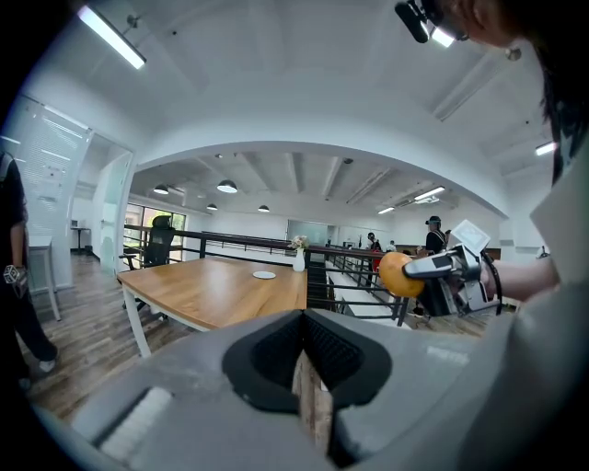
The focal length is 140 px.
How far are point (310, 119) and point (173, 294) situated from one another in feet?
6.750

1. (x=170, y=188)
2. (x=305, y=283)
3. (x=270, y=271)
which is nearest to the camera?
(x=305, y=283)

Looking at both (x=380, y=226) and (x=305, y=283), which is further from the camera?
(x=380, y=226)

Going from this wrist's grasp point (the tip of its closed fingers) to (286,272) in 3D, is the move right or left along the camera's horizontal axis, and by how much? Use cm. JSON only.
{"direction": "left", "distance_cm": 8.9}

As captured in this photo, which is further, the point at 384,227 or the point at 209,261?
the point at 384,227

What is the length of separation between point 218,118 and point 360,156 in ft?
6.869

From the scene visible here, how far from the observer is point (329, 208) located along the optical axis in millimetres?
6208

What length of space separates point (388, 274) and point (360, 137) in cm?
179.6

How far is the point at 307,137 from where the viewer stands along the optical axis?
1392mm

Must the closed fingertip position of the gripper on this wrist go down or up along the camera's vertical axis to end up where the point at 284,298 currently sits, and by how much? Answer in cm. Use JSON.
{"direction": "down", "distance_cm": 23.2}

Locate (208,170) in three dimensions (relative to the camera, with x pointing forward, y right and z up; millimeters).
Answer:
(4536, -3412, 2586)

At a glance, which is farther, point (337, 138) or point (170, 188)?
point (170, 188)

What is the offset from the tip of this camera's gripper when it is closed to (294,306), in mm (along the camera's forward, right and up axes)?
(436, -20, -238)

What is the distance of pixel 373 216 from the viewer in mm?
6089

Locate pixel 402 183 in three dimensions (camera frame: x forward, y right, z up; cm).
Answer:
(388.5, 359.4, 183.9)

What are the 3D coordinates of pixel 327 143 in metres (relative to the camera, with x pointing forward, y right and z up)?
(1.377, 0.342, 1.070)

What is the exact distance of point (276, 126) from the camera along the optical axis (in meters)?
1.425

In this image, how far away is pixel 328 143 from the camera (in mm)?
1376

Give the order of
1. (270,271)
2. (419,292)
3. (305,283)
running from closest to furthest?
1. (419,292)
2. (305,283)
3. (270,271)

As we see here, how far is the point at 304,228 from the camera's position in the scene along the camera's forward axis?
20.227 feet

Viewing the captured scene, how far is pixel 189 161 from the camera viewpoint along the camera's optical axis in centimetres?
386.3

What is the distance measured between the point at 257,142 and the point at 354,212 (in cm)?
566.4

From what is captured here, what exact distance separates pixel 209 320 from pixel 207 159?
516.6 centimetres

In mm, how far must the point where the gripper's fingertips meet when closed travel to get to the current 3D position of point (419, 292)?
213

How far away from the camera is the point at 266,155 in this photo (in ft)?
12.778

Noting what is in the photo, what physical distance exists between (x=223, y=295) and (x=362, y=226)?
6.488 meters

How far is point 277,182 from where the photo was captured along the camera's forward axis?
5734 mm
